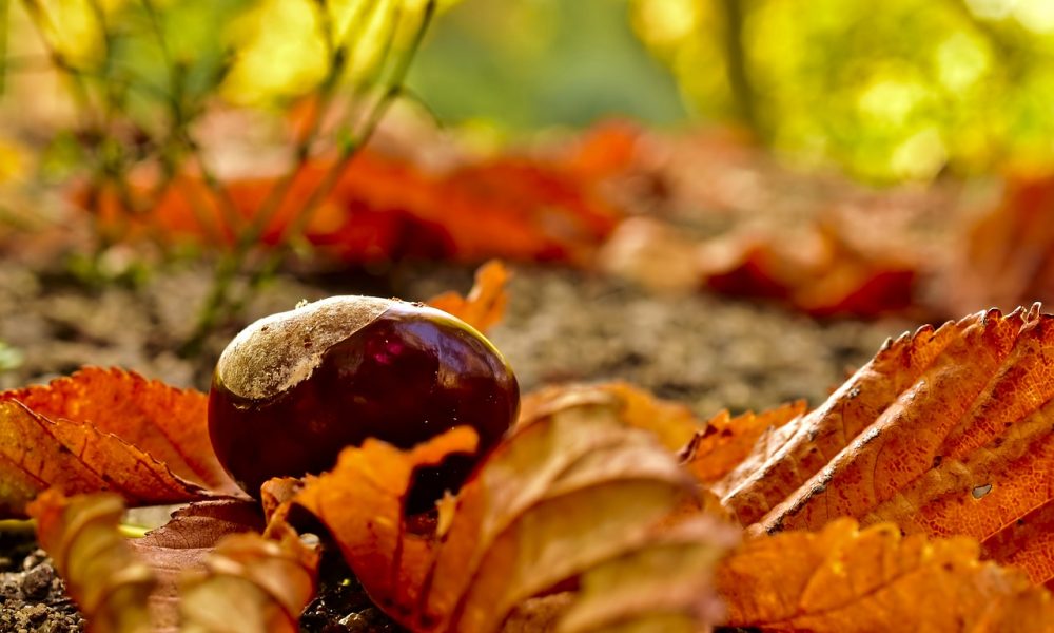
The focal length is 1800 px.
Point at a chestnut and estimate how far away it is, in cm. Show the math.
Pixel: (356, 389)
Edges: (209, 400), (514, 379)
Span in pixels = sqrt((514 - 209)**2 + (400 - 379)**2) = 306 px
True span ~ 3.0 cm
Depth = focal length * true span / span in pixels = 1800 * 3.0 / 306 = 17.6 cm
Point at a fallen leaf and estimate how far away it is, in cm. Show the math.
Pixel: (811, 271)
Edges: (697, 259), (916, 284)
Span in pixels = sqrt((916 - 697)**2 + (284 - 259)**2) = 220 px
True span ~ 5.7 cm
Depth = focal length * true span / span in pixels = 1800 * 5.7 / 220 = 46.6 cm
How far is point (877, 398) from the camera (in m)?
0.18
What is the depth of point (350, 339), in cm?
17.5
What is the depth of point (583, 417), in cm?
14.1
